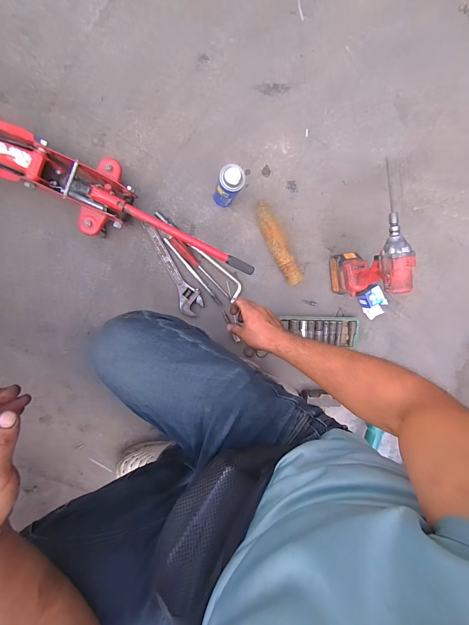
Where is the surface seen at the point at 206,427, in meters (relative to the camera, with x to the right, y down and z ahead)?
(-0.042, 0.175, 0.415)

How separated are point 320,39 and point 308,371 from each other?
898mm

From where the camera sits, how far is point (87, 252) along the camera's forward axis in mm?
709

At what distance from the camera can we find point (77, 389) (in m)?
0.734

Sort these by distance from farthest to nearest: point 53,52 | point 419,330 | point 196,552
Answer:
point 419,330 > point 53,52 > point 196,552

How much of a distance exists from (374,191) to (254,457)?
2.627 ft

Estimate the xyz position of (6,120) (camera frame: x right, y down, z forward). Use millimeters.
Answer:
(-532, -449, 640)

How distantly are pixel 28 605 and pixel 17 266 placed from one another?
0.662 meters

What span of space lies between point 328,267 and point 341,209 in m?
0.173

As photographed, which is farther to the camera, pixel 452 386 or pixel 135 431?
pixel 452 386

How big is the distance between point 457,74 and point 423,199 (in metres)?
0.370

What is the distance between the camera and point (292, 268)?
767 mm

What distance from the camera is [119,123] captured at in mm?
697

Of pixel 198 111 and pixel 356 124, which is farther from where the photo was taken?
pixel 356 124

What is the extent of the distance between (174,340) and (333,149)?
0.732m

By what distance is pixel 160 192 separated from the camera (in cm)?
72.9

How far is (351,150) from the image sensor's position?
0.788m

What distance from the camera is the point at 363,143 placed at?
2.598 ft

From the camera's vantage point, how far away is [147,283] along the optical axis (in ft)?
2.459

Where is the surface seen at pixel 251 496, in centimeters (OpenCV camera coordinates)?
(2.1, 22.9, 34.2)

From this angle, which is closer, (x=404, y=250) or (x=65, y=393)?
(x=404, y=250)

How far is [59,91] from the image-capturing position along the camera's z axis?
0.672 meters

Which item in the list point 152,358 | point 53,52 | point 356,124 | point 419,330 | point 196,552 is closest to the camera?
point 196,552
